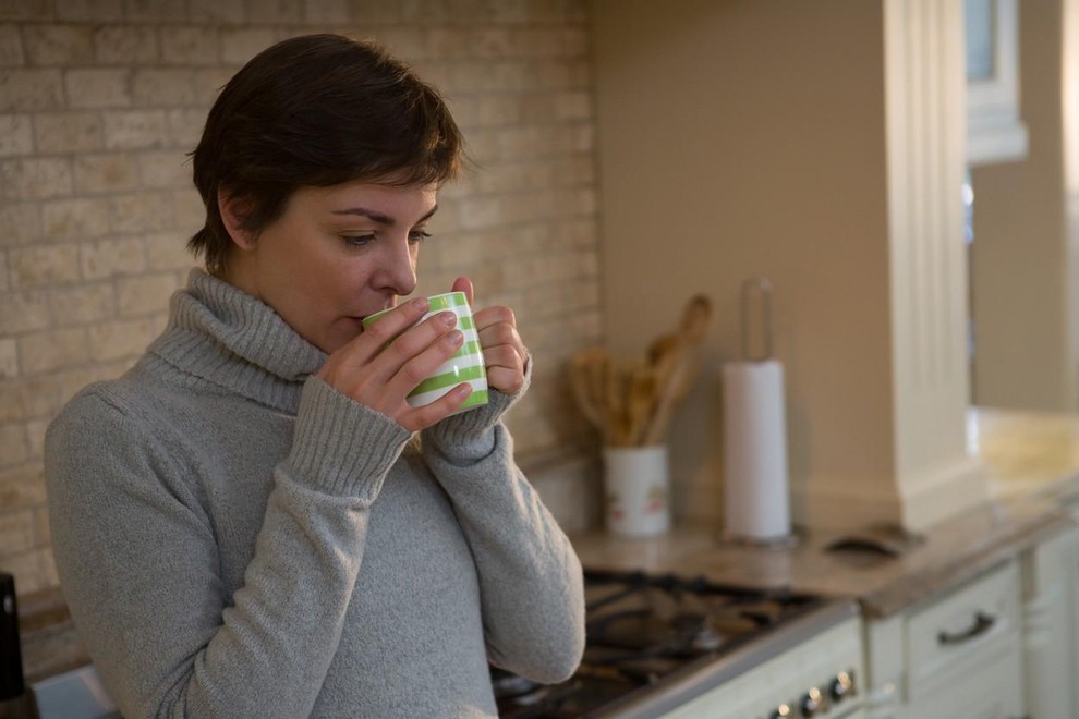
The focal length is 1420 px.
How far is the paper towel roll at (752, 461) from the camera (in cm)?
246.3
